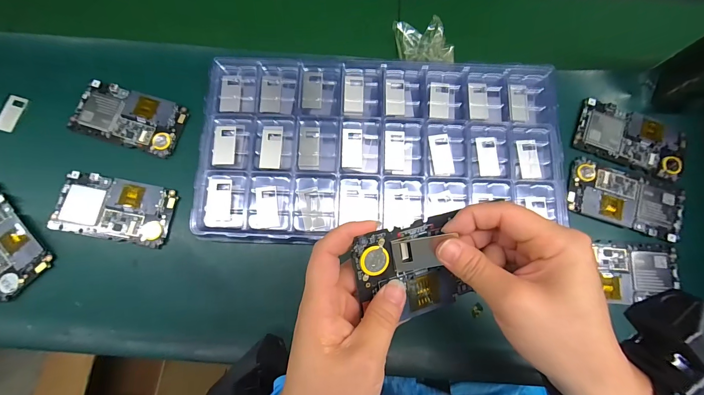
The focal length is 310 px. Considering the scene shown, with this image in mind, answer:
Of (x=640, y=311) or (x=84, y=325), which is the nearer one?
(x=640, y=311)

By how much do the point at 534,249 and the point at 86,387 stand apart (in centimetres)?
75.5

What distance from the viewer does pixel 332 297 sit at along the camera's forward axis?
0.611 ft

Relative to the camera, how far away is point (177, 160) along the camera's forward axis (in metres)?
0.353

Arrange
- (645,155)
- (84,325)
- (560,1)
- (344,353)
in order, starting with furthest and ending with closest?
(560,1), (645,155), (84,325), (344,353)

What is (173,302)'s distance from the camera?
1.058ft

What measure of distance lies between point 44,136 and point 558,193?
0.584 metres

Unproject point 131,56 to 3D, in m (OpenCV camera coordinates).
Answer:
(-0.279, -0.179, 0.388)

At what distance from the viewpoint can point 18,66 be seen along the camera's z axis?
0.375 m

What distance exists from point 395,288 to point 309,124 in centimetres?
21.1

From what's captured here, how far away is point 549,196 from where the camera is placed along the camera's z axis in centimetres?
32.7

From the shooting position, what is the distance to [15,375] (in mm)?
940

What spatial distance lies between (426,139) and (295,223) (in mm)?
166

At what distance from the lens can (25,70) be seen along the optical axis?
0.373 meters

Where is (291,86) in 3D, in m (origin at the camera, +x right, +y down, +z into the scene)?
(-0.070, -0.128, 0.350)

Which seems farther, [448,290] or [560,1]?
[560,1]

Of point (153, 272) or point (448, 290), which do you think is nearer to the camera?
point (448, 290)

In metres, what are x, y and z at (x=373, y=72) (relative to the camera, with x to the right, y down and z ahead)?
(0.025, -0.143, 0.349)

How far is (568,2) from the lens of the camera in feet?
2.517

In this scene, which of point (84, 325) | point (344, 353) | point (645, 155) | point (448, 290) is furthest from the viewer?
point (645, 155)

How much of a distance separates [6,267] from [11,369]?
3.336 ft

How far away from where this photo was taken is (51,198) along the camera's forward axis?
33.8 cm

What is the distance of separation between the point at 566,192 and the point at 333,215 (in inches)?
10.18
